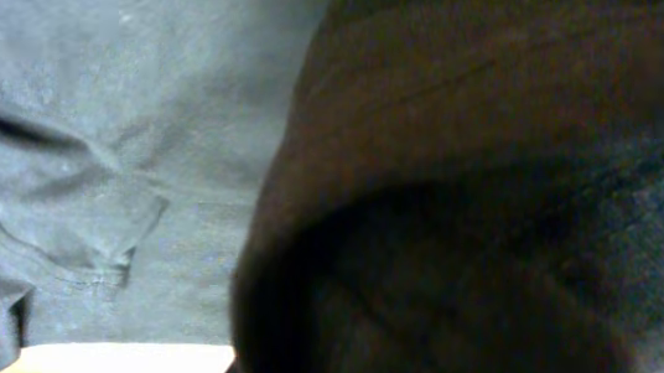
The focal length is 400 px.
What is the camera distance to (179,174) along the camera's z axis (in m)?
0.167

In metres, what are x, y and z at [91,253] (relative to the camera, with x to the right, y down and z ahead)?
(-0.126, 0.035, 0.203)

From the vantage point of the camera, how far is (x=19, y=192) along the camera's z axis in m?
0.188

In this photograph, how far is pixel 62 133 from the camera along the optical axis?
16.9 cm

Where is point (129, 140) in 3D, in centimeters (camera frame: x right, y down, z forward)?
(-8.5, -1.9, 16.4)

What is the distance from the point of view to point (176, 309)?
21.0 centimetres

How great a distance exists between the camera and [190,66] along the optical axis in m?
0.142

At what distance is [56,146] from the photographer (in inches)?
6.80

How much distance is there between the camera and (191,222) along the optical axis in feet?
0.586

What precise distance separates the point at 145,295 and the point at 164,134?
100 mm

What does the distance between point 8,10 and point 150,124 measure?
0.223 feet

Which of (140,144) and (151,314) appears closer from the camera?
(140,144)

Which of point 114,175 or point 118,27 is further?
point 114,175

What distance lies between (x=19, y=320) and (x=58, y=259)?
8.0cm

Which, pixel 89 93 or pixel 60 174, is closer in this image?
pixel 89 93

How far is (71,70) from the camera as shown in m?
0.153

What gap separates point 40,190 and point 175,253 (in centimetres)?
7.1

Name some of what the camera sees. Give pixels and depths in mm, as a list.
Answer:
- sleeve hem [88, 275]: 213 mm
